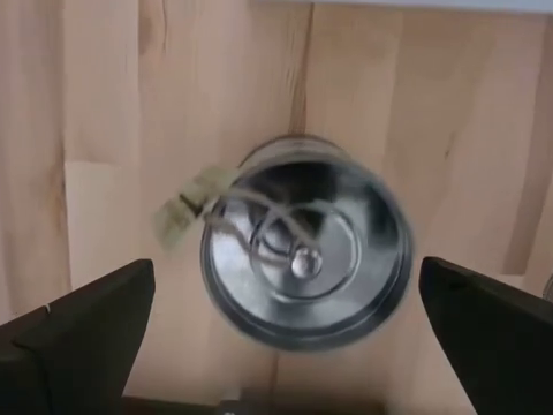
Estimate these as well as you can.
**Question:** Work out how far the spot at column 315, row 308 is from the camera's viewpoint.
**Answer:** Estimated at 0.139 m.

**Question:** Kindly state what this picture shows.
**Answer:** The picture shows a view from above of a round, silver-coloured metal container on a wooden surface, with a string and pale tag across it and dark gripper fingers on either side.

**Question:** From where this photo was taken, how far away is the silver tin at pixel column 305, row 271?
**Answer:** Around 0.132 m.

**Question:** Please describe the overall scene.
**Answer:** A shiny, round metal container stands on a light wooden surface, with a pale string and a blurred, pale greenish tag lying over it. Two dark gripper fingers extend into view from the lower left and lower right. A pale edge runs along the top of the view, and a small part of another dark object is visible at the right edge.

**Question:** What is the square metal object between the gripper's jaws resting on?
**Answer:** The metal object is round rather than square, and it is on a wooden surface.

